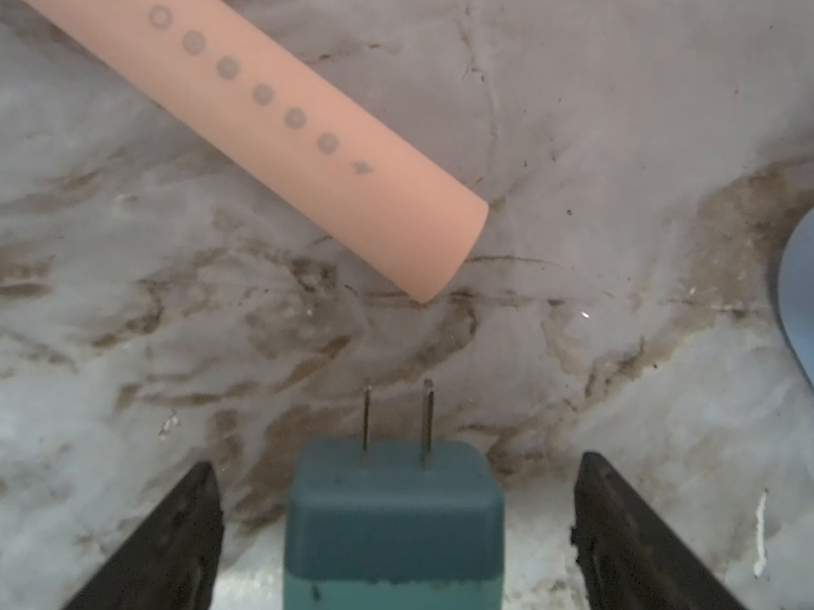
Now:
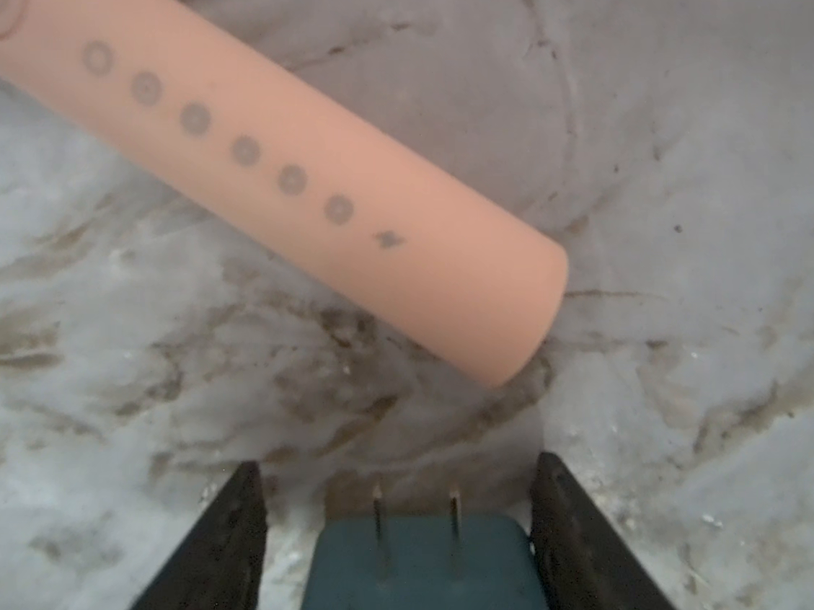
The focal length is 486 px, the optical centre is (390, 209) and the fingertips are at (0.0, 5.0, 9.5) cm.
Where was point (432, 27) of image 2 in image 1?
[397, 49]
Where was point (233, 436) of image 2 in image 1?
[201, 370]
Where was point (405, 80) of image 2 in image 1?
[375, 84]
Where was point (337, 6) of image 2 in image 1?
[328, 26]
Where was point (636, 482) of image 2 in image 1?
[542, 422]
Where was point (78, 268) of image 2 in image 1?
[82, 208]
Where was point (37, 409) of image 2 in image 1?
[15, 337]
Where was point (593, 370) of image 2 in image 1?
[508, 322]
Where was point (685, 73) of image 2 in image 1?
[571, 102]
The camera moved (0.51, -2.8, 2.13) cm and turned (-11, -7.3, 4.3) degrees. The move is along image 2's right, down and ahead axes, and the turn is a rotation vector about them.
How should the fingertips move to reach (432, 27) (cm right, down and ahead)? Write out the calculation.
In image 1: (397, 49)
Lens distortion: small
Without the rotation = (397, 49) rotated by (11, 7.3, -4.3) degrees = (446, -67)
Parallax in y = -67 - 27 = -94 px
Pixels from centre = -67 - 209 = -276 px
Depth = (focal length * move down - pixels from centre * move ahead) / parallax = (486 * (-2.8) - (-276) * 2.13) / (-94) = (-1360.8 - (-587.88)) / (-94) = -772.92 / (-94) = 8.2 cm
Right of the camera: about 0.7 cm
Down from the camera: about -2.9 cm
Offset = (right, down, depth) - fingertips = (0.7, -2.9, 8.2) - (0.0, 5.0, 9.5) = (0.7, -7.9, -1.3) cm
Between the fingers? no
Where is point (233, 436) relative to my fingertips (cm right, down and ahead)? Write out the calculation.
In image 1: (201, 370)
Lens distortion: small
Without the rotation = (201, 370) rotated by (11, 7.3, -4.3) degrees = (284, 278)
Parallax in y = 278 - 436 = -158 px
Pixels from centre = 278 - 209 = 69 px
Depth = (focal length * move down - pixels from centre * move ahead) / parallax = (486 * (-2.8) - 69 * 2.13) / (-158) = (-1360.8 - 146.97) / (-158) = -1507.77 / (-158) = 9.5 cm
Right of the camera: about -3.1 cm
Down from the camera: about 4.2 cm
Offset = (right, down, depth) - fingertips = (-3.1, 4.2, 9.5) - (0.0, 5.0, 9.5) = (-3.1, -0.8, 0.0) cm
Between the fingers? maybe
